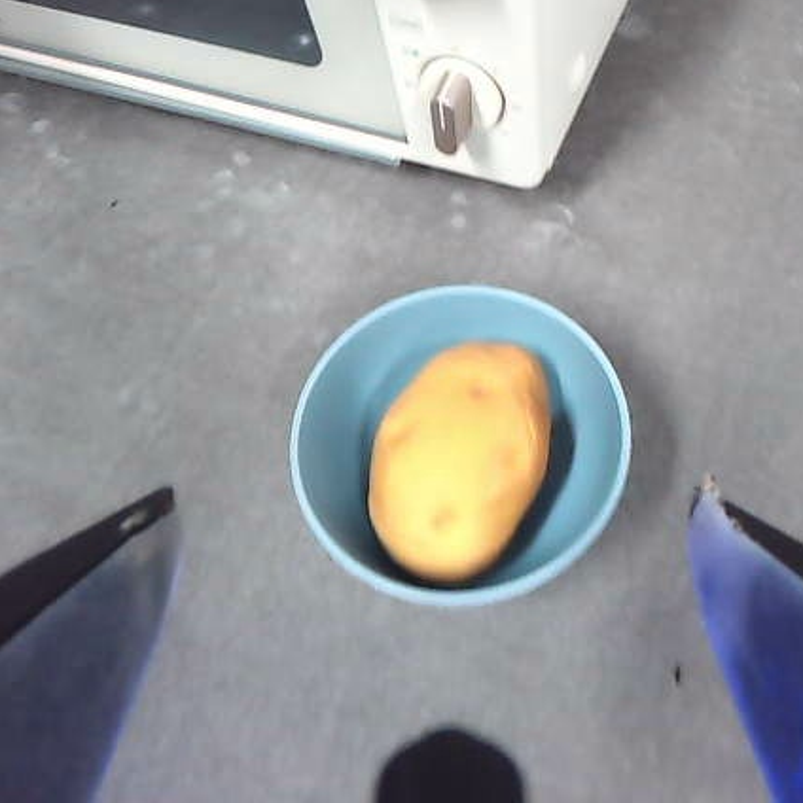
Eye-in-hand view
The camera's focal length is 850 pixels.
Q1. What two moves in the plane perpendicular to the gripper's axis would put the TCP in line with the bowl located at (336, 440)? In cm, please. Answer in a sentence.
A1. It's 3.8 cm to the left and 8.1 cm down in the gripper's frame.

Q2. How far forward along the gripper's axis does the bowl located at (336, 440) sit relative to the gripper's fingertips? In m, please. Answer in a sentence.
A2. Measured along the approach axis, the fingertips are short of the bowl located at (336, 440) by 0.178 m.

